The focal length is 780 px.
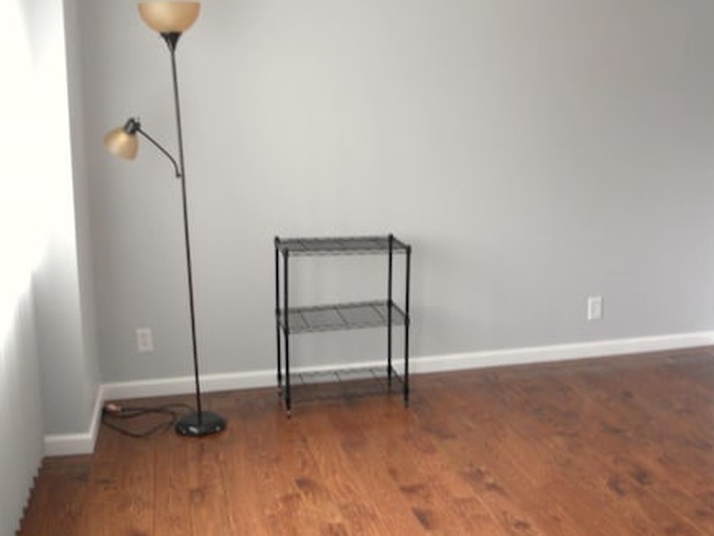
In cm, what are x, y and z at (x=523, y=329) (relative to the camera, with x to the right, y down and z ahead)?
(89, 33, 411)

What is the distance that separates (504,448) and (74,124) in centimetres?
216

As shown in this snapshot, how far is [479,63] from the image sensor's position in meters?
3.76

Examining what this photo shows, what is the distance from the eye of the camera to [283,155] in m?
3.63

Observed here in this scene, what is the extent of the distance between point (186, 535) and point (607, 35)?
3048mm

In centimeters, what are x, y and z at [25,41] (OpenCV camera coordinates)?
(-119, -82, 281)

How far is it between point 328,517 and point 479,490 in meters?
0.56

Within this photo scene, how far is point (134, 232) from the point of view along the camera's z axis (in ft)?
11.7

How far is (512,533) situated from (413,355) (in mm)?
1497

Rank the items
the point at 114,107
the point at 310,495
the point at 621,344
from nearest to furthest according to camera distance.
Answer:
the point at 310,495, the point at 114,107, the point at 621,344

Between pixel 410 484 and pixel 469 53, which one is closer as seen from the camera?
pixel 410 484

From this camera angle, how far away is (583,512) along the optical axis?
2.68 meters

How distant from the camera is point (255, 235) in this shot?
3678mm

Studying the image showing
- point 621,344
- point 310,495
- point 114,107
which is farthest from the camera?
point 621,344

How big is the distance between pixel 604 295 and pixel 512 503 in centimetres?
177

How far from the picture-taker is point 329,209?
3727mm

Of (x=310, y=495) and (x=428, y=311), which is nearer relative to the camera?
(x=310, y=495)

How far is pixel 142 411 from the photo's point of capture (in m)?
3.56

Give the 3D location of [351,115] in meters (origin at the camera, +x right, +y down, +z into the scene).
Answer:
(-0.03, -0.72, 3.66)

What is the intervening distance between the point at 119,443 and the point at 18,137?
1.29 meters

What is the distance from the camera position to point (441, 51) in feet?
12.1

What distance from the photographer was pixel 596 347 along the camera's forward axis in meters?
4.23
